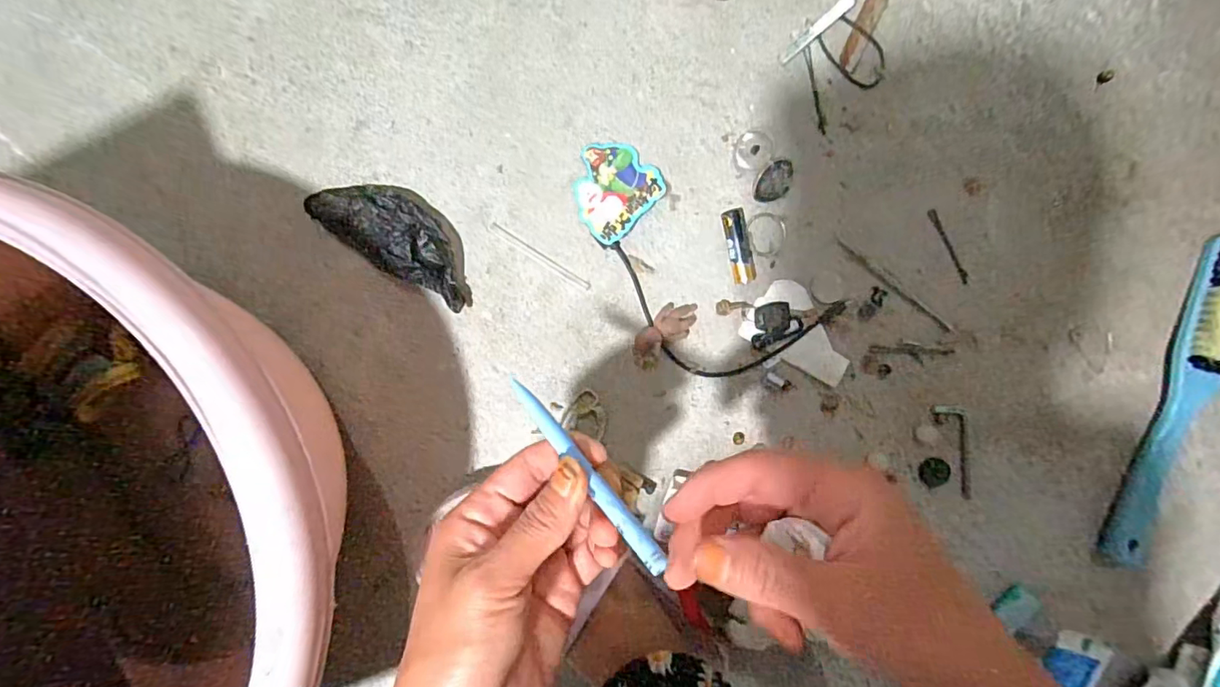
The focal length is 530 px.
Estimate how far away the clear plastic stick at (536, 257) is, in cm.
36.8
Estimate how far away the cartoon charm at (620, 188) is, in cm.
35.8
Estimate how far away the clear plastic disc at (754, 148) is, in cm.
35.3
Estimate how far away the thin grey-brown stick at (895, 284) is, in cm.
36.4
